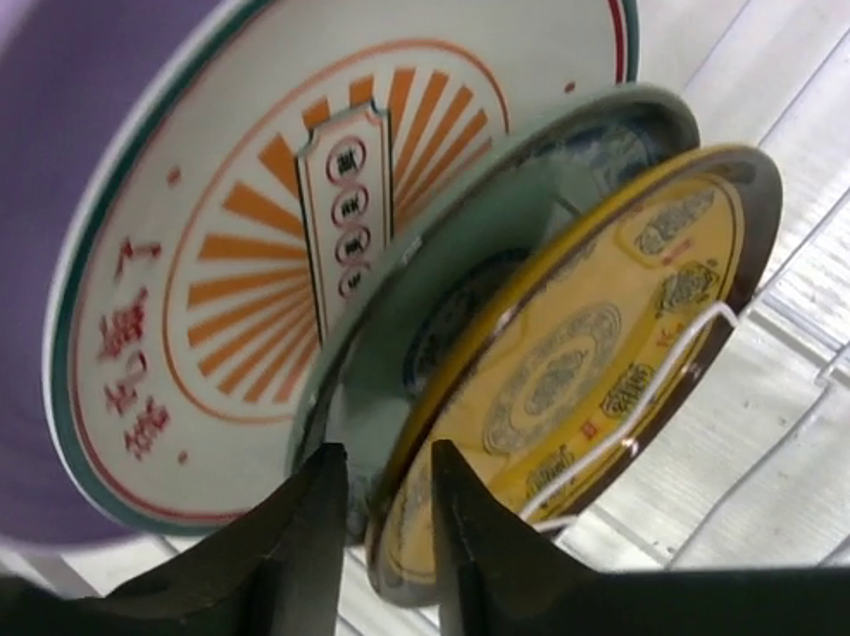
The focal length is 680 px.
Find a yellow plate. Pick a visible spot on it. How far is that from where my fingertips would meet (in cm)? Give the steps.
Where the fingertips would meet: at (388, 457), depth ≈ 14.9 cm
Yellow plate: at (559, 355), depth ≈ 18.8 cm
Ahead = object depth - fingertip depth = 18.8 - 14.9 = 3.9 cm
Right of the fingertips ≈ 4.6 cm
Down from the fingertips ≈ -2.3 cm
Total distance = √(ahead² + right² + down²) = √(3.9² + 4.6² + (-2.3)²) = 6.5 cm
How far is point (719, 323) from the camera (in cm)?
22.0
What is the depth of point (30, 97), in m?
0.084
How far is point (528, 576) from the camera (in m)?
0.076
